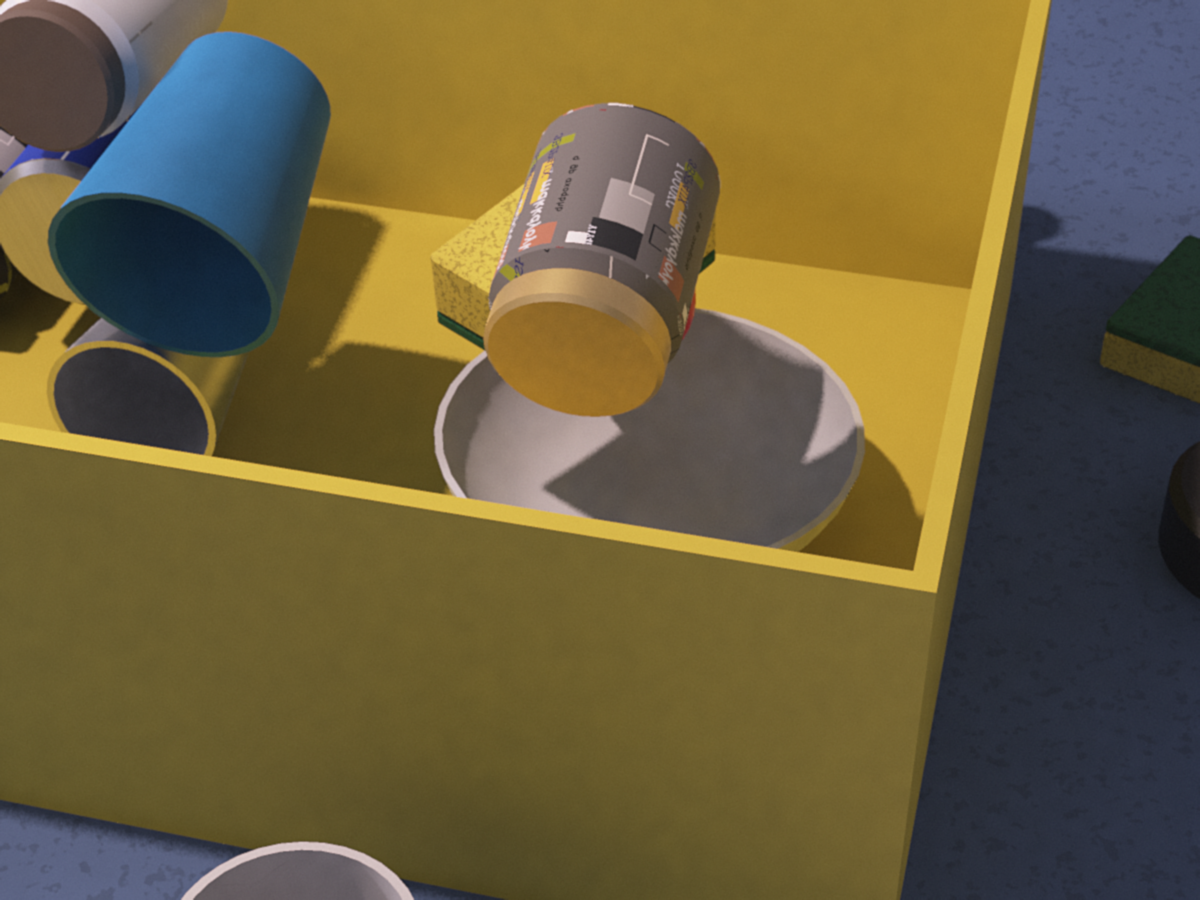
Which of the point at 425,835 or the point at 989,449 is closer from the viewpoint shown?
the point at 425,835

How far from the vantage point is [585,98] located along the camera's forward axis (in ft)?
3.327

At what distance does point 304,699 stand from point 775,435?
0.278 metres

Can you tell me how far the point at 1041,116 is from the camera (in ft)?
3.783

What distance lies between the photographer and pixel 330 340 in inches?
39.22

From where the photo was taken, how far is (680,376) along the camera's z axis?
37.18 inches

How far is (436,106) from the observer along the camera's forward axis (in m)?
1.036

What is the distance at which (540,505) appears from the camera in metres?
0.902

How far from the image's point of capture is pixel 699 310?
0.940 meters

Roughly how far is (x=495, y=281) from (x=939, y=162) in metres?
0.303

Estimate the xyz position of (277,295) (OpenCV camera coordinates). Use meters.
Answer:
(-0.120, -0.058, 0.831)

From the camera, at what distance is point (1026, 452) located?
0.940 metres

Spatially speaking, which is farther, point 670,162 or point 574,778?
point 670,162

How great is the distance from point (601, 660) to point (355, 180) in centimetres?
46.1

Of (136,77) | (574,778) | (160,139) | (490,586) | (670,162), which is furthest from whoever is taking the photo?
(136,77)

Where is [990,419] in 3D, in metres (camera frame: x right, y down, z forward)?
(0.168, -0.013, 0.957)

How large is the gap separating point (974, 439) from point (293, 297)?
366mm
